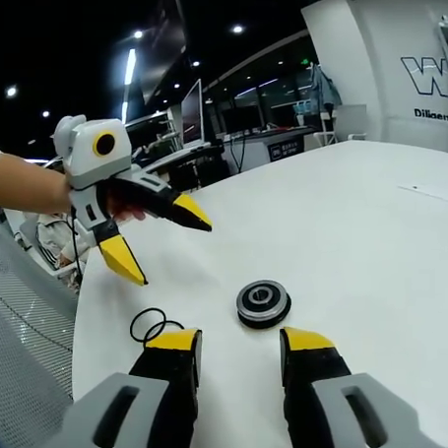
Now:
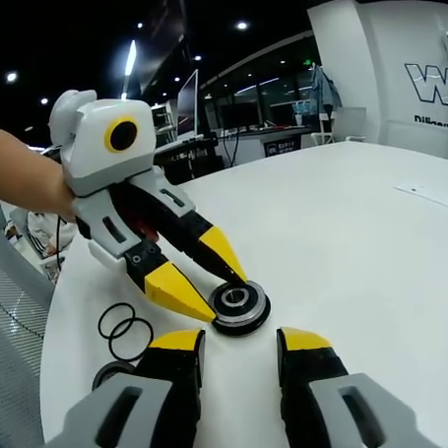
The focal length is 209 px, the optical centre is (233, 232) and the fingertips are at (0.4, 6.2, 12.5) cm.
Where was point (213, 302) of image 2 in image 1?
[241, 300]
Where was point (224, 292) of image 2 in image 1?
[250, 291]
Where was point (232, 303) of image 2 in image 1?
[258, 301]
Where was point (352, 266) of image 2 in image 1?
[359, 264]
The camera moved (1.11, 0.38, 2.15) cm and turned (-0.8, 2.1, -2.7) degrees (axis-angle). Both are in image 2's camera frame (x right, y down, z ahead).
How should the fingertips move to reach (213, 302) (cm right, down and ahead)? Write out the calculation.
Same point in image 1: (241, 300)
Lens distortion: small
Corrected for the turn = (241, 300) rotated by (0.8, -2.1, 2.7) degrees = (230, 297)
Disparity in x = 230 - 213 = 17 px
Pixels from centre = 230 - 233 = -3 px
Depth = (focal length * move right - pixels from centre * move ahead) / disparity = (209 * 1.11 - (-3) * 2.15) / 17 = (231.99 - (-6.45)) / 17 = 238.44 / 17 = 14.0 cm
Right of the camera ≈ -1.4 cm
Down from the camera ≈ 4.9 cm
From the fingertips = (right, down, depth) - fingertips = (-1.4, 4.9, 14.0) - (0.4, 6.2, 12.5) = (-1.8, -1.3, 1.5) cm
Is that point where the fingertips would close? maybe
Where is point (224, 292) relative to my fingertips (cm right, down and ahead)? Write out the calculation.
Same point in image 1: (250, 291)
Lens distortion: too large to triangulate
Estimated depth ≈ 14.5 cm
Right of the camera ≈ -0.7 cm
Down from the camera ≈ 4.3 cm
From the fingertips = (right, down, depth) - fingertips = (-0.7, 4.3, 14.5) - (0.4, 6.2, 12.5) = (-1.1, -1.9, 2.0) cm
Is that point where the fingertips would close? no
